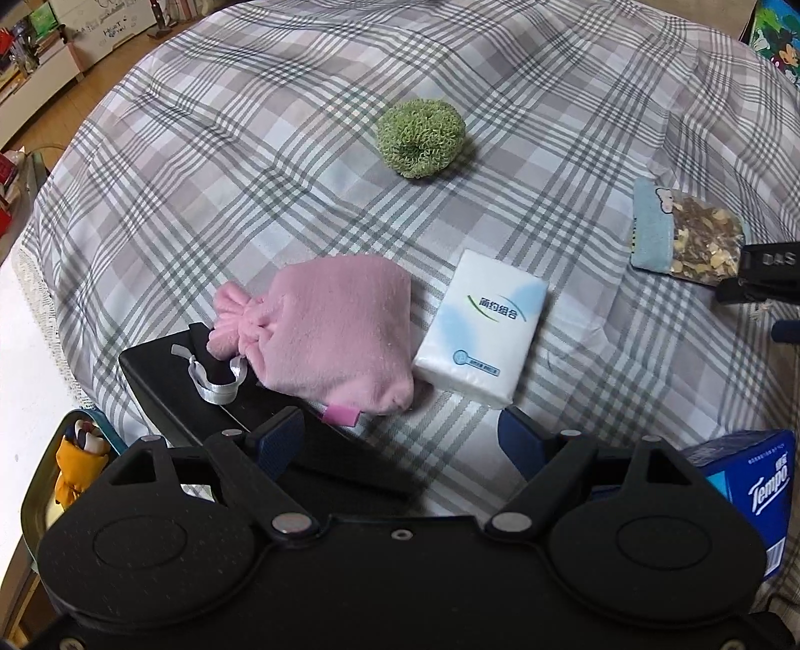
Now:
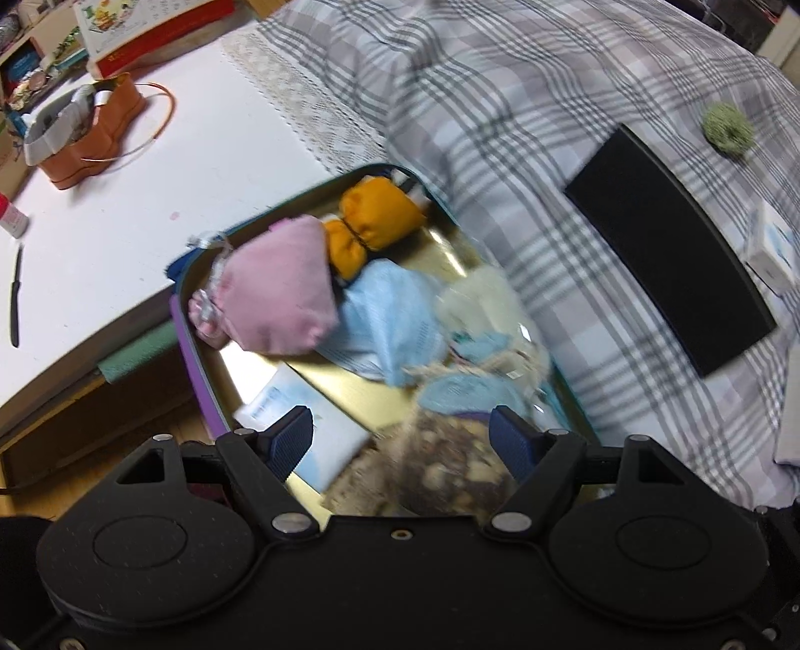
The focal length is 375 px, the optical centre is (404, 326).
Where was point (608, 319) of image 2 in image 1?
hidden
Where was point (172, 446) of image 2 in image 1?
on the gripper
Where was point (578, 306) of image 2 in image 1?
hidden
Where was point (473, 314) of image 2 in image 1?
hidden
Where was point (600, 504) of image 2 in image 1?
on the gripper
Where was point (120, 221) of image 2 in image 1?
out of view
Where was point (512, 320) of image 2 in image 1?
hidden
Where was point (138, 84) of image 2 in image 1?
out of view
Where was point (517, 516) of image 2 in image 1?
on the gripper
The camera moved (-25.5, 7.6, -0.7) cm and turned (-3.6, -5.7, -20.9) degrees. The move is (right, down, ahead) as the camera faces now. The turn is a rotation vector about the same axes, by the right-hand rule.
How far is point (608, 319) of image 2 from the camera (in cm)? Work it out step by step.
Same point in image 1: hidden, so can't triangulate
Depth ≈ 20.9 cm
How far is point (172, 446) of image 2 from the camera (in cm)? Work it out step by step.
Same point in image 1: it moves with the camera, so can't triangulate
Depth ≈ 8.1 cm
